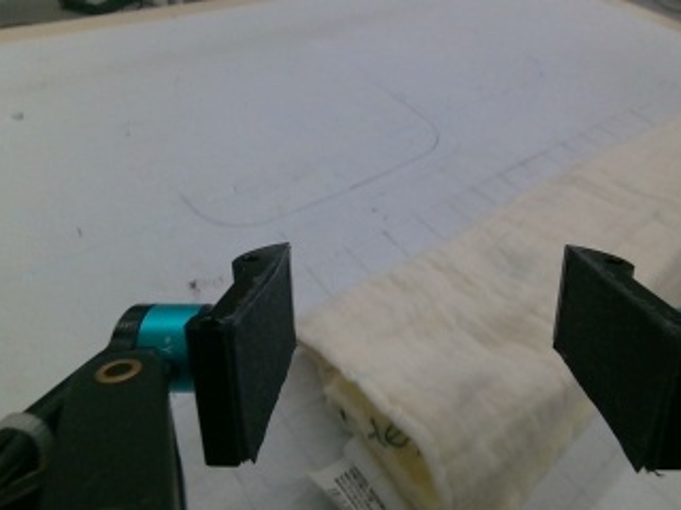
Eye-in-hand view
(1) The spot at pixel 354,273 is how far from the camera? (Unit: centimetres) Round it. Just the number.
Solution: 19
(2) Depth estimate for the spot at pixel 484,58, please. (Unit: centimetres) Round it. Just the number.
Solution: 33
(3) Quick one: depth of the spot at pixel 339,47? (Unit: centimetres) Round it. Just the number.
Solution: 33
